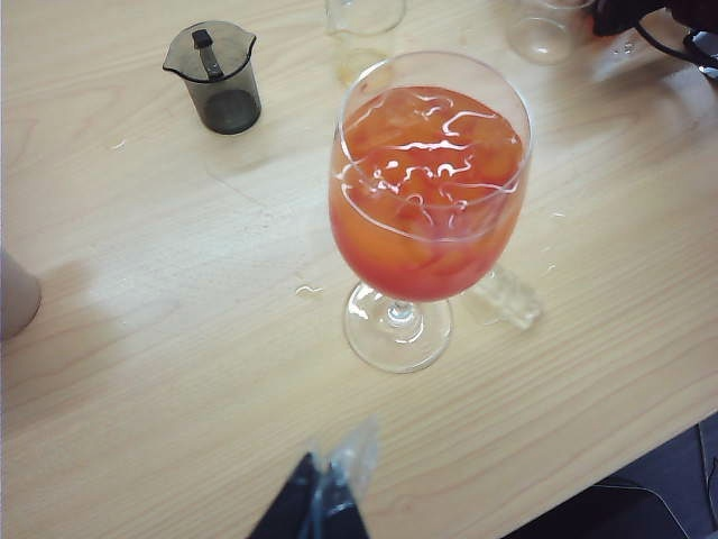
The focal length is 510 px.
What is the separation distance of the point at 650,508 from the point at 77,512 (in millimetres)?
960

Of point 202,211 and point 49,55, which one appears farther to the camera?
point 49,55

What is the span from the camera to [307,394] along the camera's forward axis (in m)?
0.32

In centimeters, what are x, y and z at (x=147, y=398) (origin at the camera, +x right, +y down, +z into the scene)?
(-13.9, 8.0, 32.2)

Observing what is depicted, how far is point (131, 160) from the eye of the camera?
0.40m

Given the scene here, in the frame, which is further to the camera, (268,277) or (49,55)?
(49,55)

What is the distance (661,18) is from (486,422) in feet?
1.33

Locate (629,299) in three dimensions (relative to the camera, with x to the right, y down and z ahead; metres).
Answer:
(0.180, 0.020, 0.353)

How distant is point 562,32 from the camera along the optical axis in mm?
455

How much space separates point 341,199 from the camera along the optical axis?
0.585 ft

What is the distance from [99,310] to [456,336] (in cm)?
24.1

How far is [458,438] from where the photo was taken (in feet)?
1.03

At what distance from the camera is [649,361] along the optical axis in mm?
336

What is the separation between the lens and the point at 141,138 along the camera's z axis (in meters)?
0.40

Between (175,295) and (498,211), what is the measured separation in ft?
0.84

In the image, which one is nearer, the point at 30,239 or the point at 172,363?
the point at 172,363

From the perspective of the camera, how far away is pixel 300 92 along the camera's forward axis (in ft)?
1.39
